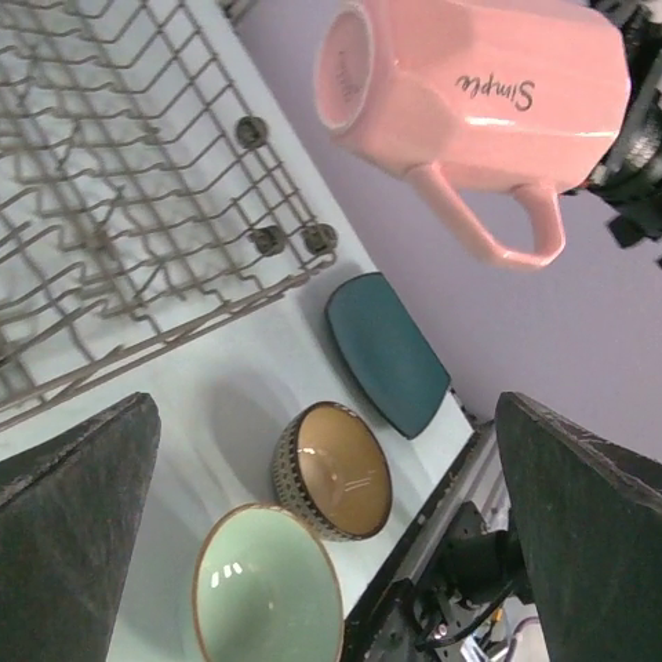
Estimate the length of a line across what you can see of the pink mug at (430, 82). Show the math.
True size ≈ 12.1 cm
Opposite edges: (327, 33), (596, 162)
Size in pixels = √((596 - 327)² + (162 - 33)²) = 298 px
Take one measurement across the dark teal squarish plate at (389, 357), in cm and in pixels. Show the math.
True size ≈ 19.0 cm
Opposite edges: (342, 286), (431, 421)
Size in pixels = √((431 - 342)² + (421 - 286)²) = 162 px
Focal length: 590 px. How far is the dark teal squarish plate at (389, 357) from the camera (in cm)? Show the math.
Depth = focal length × true size / size in pixels = 590 × 19.0 / 162 = 69.2 cm
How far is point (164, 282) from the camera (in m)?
0.50
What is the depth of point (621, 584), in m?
0.08
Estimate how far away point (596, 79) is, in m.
0.23
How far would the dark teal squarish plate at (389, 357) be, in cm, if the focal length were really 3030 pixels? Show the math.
Depth = focal length × true size / size in pixels = 3030 × 19.0 / 162 = 355.4 cm
